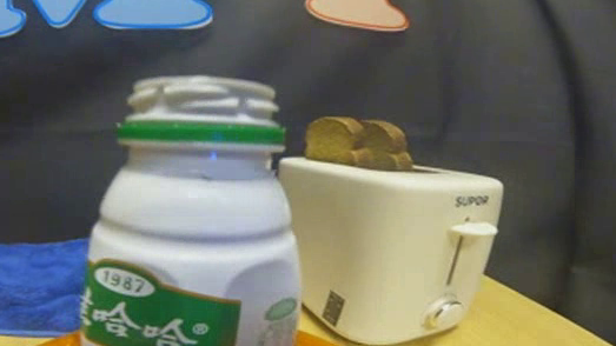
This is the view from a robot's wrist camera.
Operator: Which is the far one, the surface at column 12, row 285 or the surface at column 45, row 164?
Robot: the surface at column 45, row 164
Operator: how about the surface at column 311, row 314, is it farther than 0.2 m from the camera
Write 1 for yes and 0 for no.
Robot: 1
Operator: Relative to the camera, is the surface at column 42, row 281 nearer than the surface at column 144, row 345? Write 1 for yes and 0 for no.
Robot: 0
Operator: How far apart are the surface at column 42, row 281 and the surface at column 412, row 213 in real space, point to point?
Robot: 0.308 m
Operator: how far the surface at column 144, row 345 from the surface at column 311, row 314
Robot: 0.266 m
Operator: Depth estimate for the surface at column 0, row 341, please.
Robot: 0.154 m
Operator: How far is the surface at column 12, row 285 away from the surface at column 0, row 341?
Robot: 0.068 m
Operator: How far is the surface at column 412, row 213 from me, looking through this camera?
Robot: 0.247 m
